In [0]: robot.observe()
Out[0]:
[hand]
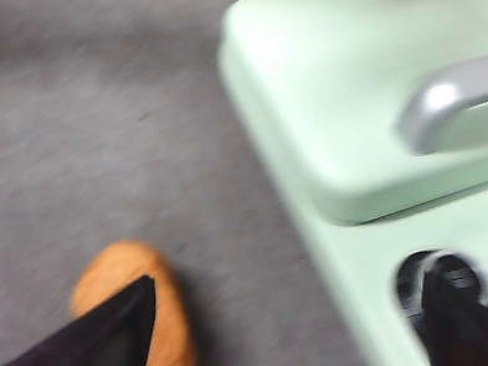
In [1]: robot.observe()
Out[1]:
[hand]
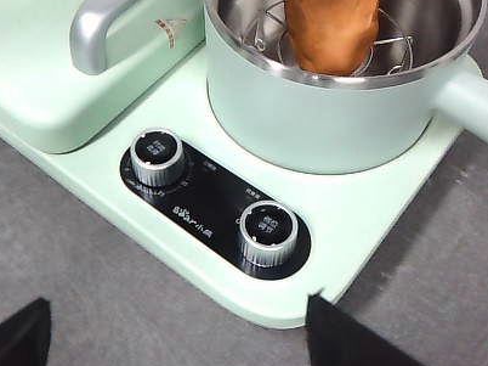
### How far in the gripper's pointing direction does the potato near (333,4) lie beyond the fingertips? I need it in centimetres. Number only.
22.3

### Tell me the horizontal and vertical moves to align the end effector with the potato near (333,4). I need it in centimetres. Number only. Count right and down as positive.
[+8.9, -5.4]

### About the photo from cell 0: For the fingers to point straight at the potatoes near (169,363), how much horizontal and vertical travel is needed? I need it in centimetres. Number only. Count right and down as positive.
[-5.7, +11.5]

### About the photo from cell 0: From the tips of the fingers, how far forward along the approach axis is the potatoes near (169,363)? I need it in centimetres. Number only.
10.9

